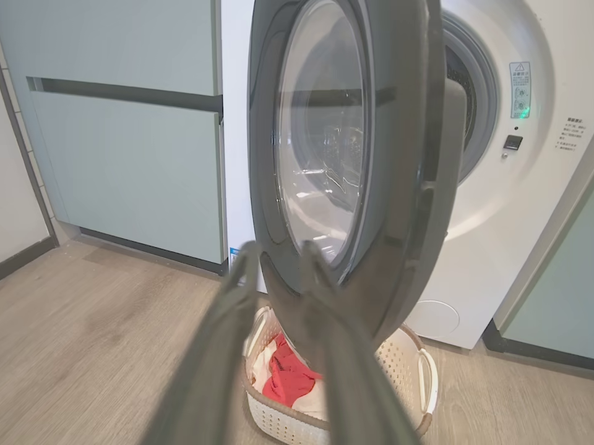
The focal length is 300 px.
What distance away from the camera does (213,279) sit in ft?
2.899

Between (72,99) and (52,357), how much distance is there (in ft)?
1.892

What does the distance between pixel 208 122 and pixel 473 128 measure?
0.475 m

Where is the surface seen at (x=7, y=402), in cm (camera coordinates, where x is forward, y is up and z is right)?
(54.0, -34.1, -54.5)

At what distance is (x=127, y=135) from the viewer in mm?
679

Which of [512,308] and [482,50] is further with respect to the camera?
[512,308]

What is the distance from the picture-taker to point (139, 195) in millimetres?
764

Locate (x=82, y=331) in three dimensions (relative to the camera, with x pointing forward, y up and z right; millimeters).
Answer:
(697, -256, -501)

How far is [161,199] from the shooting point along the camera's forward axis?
29.43 inches

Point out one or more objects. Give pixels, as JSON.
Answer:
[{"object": "door", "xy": [390, 155]}]

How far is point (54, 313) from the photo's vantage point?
73.5 cm

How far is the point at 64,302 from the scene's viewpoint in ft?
2.523

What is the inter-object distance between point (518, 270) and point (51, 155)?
1.126m

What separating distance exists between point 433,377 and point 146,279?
29.71 inches

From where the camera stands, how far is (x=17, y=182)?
79.9 centimetres

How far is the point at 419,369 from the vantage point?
0.516 meters

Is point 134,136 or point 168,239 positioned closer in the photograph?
point 134,136
